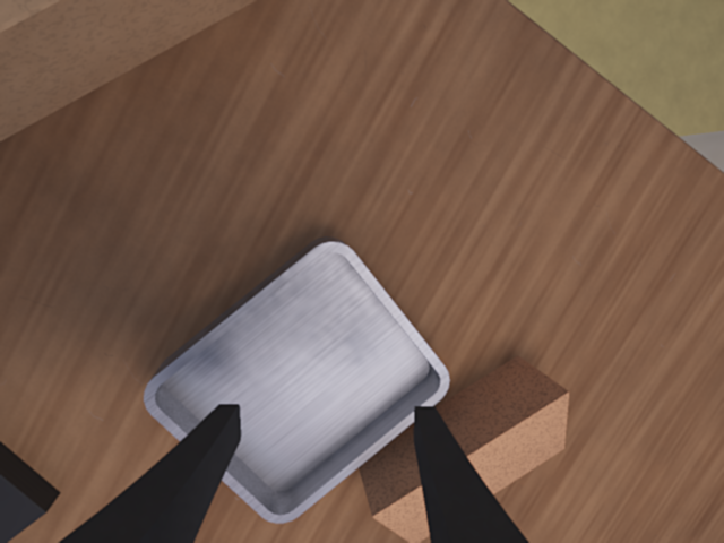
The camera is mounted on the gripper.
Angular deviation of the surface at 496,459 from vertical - 58°
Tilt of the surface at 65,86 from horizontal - 90°
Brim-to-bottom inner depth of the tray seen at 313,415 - 0.014 m
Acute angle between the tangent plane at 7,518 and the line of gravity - 90°
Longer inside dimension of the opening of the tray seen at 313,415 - 0.087 m
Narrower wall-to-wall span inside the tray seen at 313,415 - 0.073 m
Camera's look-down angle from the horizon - 75°
